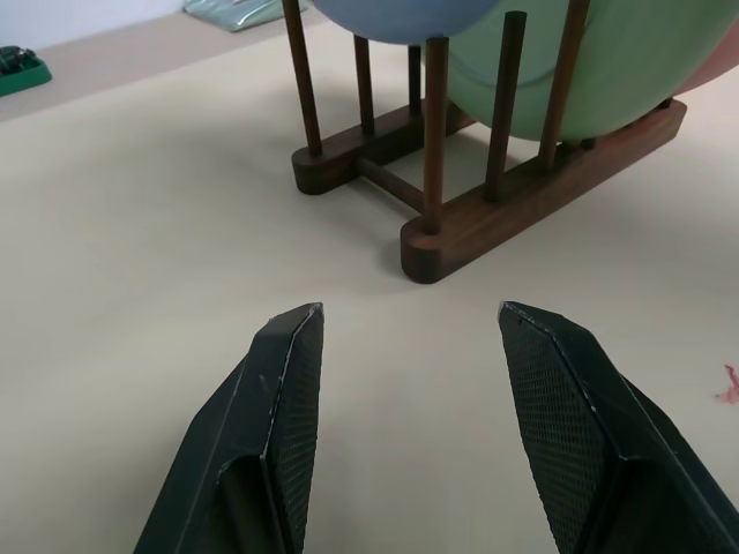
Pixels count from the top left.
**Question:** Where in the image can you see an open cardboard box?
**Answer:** I don't see any open cardboard box in this image.

**Question:** Find the green plate. Give the pixel, then the depth in inches.
**Answer:** <599, 58>, 7.1 in

